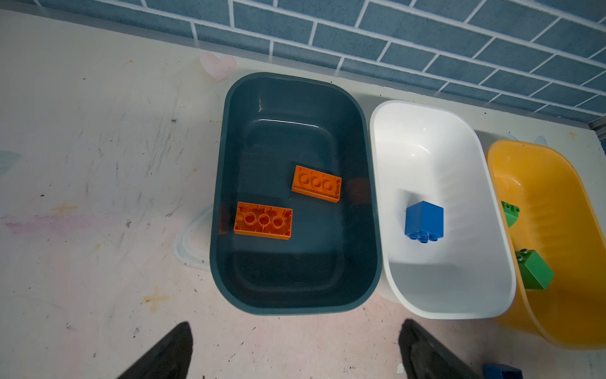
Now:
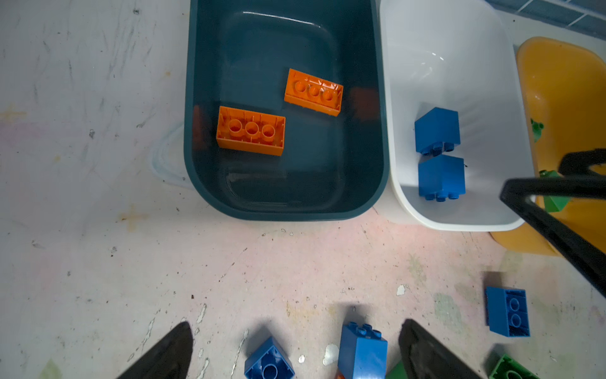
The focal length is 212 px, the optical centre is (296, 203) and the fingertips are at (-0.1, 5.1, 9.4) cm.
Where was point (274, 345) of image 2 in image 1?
out of view
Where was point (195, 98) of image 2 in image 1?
[221, 196]
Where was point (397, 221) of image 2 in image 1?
[393, 300]
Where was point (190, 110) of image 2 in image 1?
[217, 209]
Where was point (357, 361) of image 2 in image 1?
out of view
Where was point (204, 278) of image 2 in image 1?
[215, 358]
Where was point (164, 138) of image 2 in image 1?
[188, 226]
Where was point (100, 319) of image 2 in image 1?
out of view
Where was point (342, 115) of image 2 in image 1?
[340, 202]
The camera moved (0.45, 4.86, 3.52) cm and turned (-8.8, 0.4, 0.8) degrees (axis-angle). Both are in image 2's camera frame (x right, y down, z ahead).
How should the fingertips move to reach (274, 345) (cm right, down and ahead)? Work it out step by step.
Same point in image 1: out of view, so can't triangulate
Depth ≈ 19.3 cm
Right of the camera ≈ -1.9 cm
Down from the camera ≈ 11.9 cm
From the fingertips = (right, down, depth) - fingertips = (-1.9, 11.9, 19.3) - (-0.1, 5.1, 9.4) = (-1.8, 6.8, 9.9) cm
If I closed now, would that point be between the fingertips? no
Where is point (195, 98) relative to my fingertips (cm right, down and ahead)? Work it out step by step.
Same point in image 1: (221, 196)
Lens distortion: small, but non-square pixels can throw off triangulation
Depth ≈ 16.0 cm
Right of the camera ≈ -7.6 cm
Down from the camera ≈ -7.5 cm
From the fingertips = (right, down, depth) - fingertips = (-7.6, -7.5, 16.0) - (-0.1, 5.1, 9.4) = (-7.5, -12.6, 6.6) cm
If I closed now, would that point be between the fingertips? no
